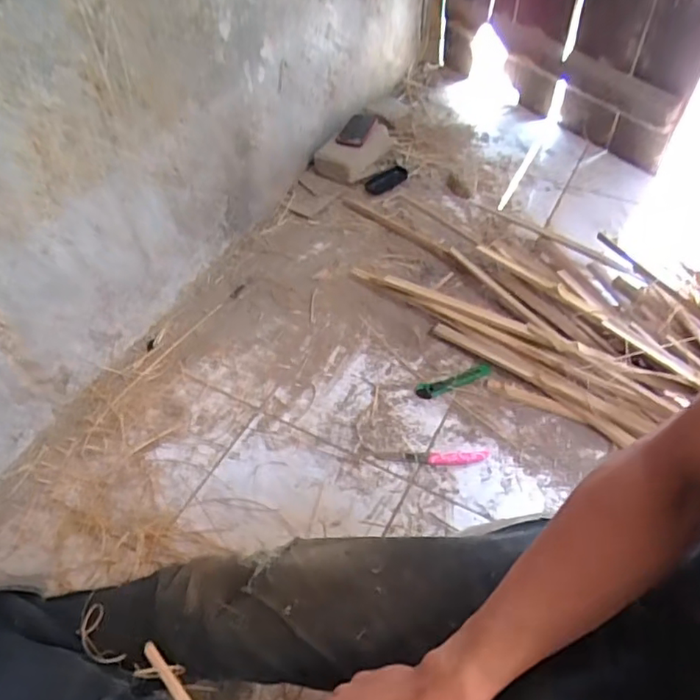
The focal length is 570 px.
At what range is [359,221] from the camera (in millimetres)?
1303

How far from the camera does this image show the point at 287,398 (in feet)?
3.373

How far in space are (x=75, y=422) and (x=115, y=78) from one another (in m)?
0.572

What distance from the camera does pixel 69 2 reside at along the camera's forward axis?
0.787m

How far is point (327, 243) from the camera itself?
4.215 feet

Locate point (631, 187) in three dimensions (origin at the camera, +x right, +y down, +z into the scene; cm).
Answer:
(67.8, -39.0, 137.6)

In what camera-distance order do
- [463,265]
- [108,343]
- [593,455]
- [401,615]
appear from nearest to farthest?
[401,615], [593,455], [108,343], [463,265]

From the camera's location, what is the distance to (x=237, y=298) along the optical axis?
1.186 meters

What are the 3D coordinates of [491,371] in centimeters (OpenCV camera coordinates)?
(25.3, 3.9, 102.5)

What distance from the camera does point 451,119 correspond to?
1.625m

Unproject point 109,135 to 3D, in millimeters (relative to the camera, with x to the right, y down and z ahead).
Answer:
(-382, -340, 908)

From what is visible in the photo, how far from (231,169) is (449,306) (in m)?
0.545

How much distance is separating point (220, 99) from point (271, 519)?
0.790 m

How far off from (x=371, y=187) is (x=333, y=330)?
46.3 centimetres

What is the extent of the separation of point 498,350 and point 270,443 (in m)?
0.436

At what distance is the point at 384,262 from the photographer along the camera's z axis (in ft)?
4.026

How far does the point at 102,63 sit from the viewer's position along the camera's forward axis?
2.827 feet

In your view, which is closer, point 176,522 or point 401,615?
point 401,615

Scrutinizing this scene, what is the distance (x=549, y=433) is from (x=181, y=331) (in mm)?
716

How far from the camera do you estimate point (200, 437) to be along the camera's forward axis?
0.985 metres

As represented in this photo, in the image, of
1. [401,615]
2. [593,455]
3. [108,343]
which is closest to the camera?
[401,615]

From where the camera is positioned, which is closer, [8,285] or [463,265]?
[8,285]
